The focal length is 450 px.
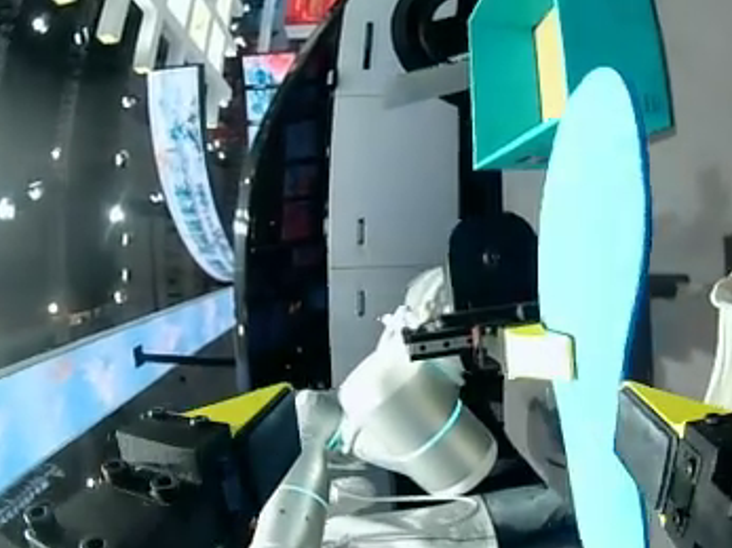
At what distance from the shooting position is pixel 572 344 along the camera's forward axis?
0.595 ft

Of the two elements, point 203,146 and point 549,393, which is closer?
point 549,393

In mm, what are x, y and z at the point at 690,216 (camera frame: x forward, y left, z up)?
(376, -337, 56)

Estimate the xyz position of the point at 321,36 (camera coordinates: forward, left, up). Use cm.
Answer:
(262.8, 34.7, 152.2)

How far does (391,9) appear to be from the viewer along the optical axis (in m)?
2.591

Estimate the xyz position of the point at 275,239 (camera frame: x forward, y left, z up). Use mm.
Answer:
(2786, 576, 211)

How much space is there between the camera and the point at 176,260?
7255 mm

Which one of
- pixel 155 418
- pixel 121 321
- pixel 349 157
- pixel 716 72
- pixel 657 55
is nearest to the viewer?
pixel 155 418

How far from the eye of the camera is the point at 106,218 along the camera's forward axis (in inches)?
239.97

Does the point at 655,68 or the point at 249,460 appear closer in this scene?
the point at 249,460

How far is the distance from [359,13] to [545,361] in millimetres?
2967

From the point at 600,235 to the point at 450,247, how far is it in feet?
0.467

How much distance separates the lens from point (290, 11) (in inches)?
255.66

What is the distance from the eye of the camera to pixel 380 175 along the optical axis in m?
2.660

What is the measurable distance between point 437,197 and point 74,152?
18.145ft

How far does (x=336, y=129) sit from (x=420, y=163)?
1.840ft

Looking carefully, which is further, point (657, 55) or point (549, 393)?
point (549, 393)

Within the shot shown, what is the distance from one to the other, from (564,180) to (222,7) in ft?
27.786

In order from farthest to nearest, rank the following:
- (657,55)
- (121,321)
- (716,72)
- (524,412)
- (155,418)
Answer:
(121,321) → (524,412) → (657,55) → (716,72) → (155,418)

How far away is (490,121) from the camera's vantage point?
2.409ft

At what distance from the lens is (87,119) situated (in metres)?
5.427

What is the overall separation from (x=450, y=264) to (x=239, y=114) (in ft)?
24.263

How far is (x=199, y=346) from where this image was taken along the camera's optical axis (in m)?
7.547
